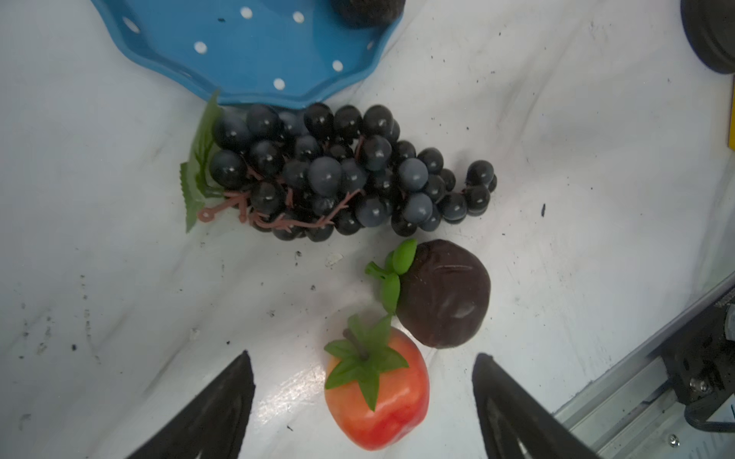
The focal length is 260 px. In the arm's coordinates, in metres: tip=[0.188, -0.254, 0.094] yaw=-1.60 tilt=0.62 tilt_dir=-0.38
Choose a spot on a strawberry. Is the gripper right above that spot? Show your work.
Strawberry: pixel (377, 397)
Where the gripper would land: (335, 315)
Error right in the picture ≈ 0.014 m
Error up in the picture ≈ -0.027 m
Picture right, in the arm's axes = (cos(yaw), sin(yaw)) = (cos(-1.60), sin(-1.60)) = (-0.029, -1.000)
Picture up, in the arm's axes = (-sin(yaw), cos(yaw)) = (1.000, -0.029)
Move = error right * picture right + error up * picture up = 0.014 * (-0.029, -1.000) + (-0.027) * (1.000, -0.029) = (-0.027, -0.013) m
Target = tip + move = (0.188, -0.254) + (-0.027, -0.013) = (0.161, -0.267) m
Distance to move = sqrt((-0.027)^2 + (-0.013)^2) = 0.030 m
Lined up (within 0.02 m)? 0.030 >= 0.02, so no
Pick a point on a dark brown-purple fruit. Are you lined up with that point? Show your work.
Dark brown-purple fruit: pixel (445, 294)
Where the gripper would land: (335, 315)
Error right in the picture ≈ 0.050 m
Error up in the picture ≈ 0.019 m
Picture right, in the arm's axes = (cos(yaw), sin(yaw)) = (cos(-1.60), sin(-1.60)) = (-0.029, -1.000)
Picture up, in the arm's axes = (-sin(yaw), cos(yaw)) = (1.000, -0.029)
Move = error right * picture right + error up * picture up = 0.050 * (-0.029, -1.000) + 0.019 * (1.000, -0.029) = (0.018, -0.051) m
Target = tip + move = (0.188, -0.254) + (0.018, -0.051) = (0.206, -0.305) m
Distance to move = sqrt(0.018^2 + (-0.051)^2) = 0.054 m
Lined up (within 0.02 m)? 0.054 >= 0.02, so no
